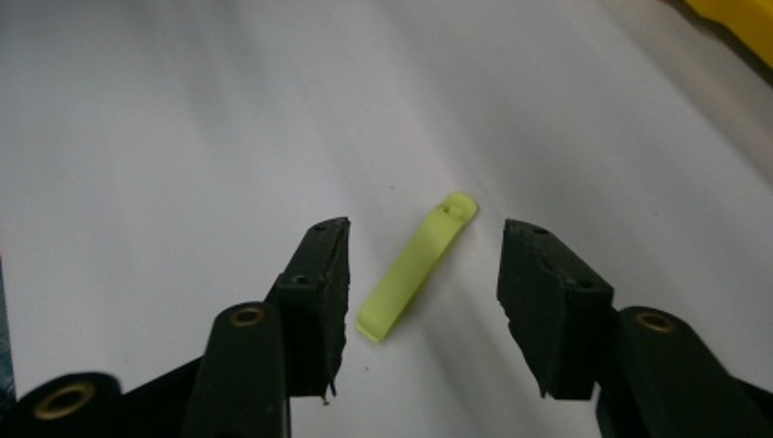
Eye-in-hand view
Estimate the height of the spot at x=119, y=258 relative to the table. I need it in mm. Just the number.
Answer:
0
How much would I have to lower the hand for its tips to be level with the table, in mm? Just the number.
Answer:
50
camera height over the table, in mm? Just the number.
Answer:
158
